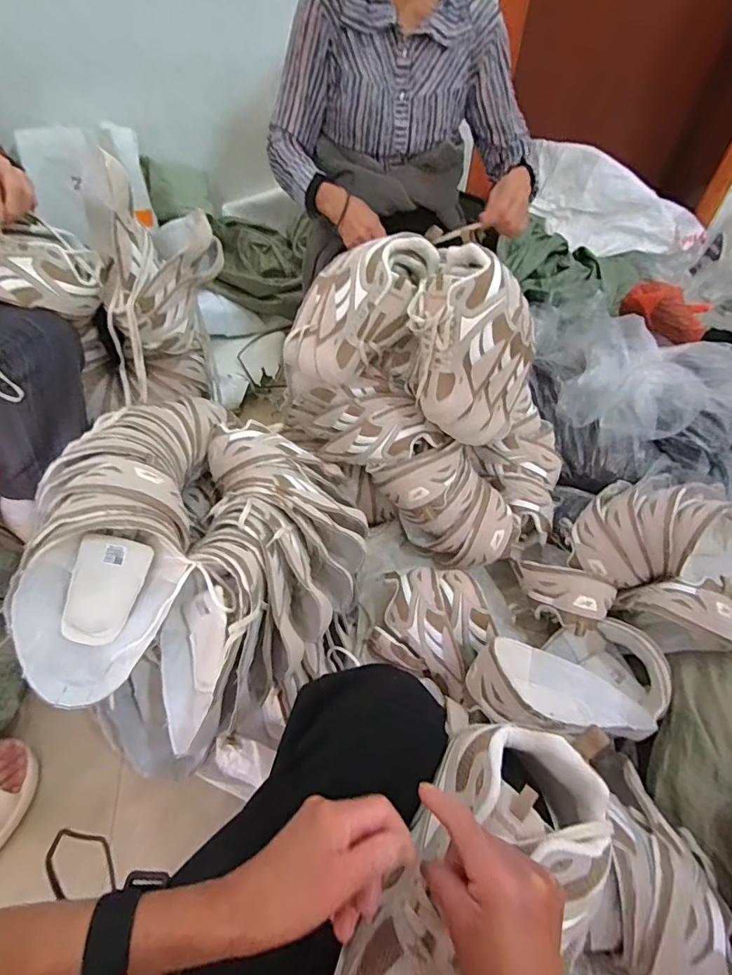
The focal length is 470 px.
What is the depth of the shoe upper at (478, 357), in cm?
74.1
